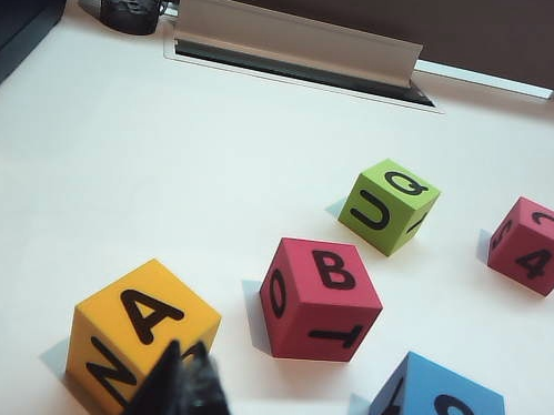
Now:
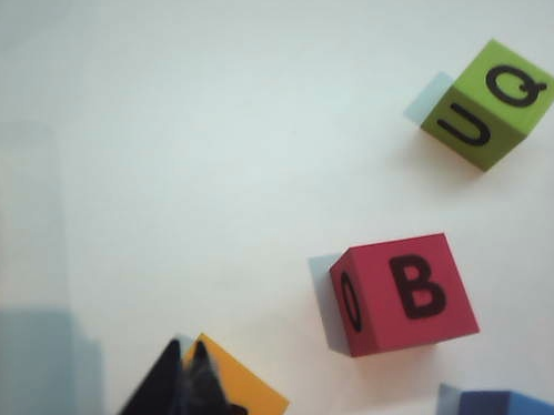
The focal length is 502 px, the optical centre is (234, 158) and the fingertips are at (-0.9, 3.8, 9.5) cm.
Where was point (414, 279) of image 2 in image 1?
[331, 265]
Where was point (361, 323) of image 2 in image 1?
[285, 303]
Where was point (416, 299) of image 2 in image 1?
[332, 277]
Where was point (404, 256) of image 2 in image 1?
[324, 251]
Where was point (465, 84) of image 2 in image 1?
[370, 175]
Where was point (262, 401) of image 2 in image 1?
[197, 309]
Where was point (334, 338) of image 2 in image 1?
[259, 341]
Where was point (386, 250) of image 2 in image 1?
[310, 245]
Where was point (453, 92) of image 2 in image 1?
[361, 179]
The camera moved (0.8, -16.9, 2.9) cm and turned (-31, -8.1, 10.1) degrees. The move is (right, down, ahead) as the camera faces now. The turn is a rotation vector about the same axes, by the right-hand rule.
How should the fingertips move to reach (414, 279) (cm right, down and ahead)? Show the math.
Match in image 1: (331, 265)
Lens distortion: small
Without the rotation = (331, 265) rotated by (31, 8.1, -10.1) degrees = (408, -43)
Parallax in y = -43 - 279 = -322 px
Pixels from centre = -43 - 158 = -201 px
Depth = (focal length · move down - pixels from centre · move ahead) / parallax = (502 · (-16.9) - (-201) · 2.9) / (-322) = (-8483.8 - (-582.9)) / (-322) = -7900.9 / (-322) = 24.5 cm
Right of the camera = (x - centre x) · depth / focal length = (414 - 234) · 24.5 / 502 = 8.8 cm
Down from the camera = (y - centre y) · depth / focal length = (279 - 158) · 24.5 / 502 = 5.9 cm
From the fingertips = (right, down, depth) - fingertips = (8.8, 5.9, 24.5) - (-0.9, 3.8, 9.5) = (9.7, 2.1, 15.0) cm
Is that point where the fingertips would close? no
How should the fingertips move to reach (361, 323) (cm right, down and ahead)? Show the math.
Match in image 1: (285, 303)
Lens distortion: small
Without the rotation = (285, 303) rotated by (31, 8.1, -10.1) degrees = (360, 7)
Parallax in y = 7 - 323 = -316 px
Pixels from centre = 7 - 158 = -151 px
Depth = (focal length · move down - pixels from centre · move ahead) / parallax = (502 · (-16.9) - (-151) · 2.9) / (-316) = (-8483.8 - (-437.9)) / (-316) = -8045.9 / (-316) = 25.5 cm
Right of the camera = (x - centre x) · depth / focal length = (361 - 234) · 25.5 / 502 = 6.5 cm
Down from the camera = (y - centre y) · depth / focal length = (323 - 158) · 25.5 / 502 = 8.4 cm
From the fingertips = (right, down, depth) - fingertips = (6.5, 8.4, 25.5) - (-0.9, 3.8, 9.5) = (7.4, 4.6, 16.0) cm
Is that point where the fingertips would close? no
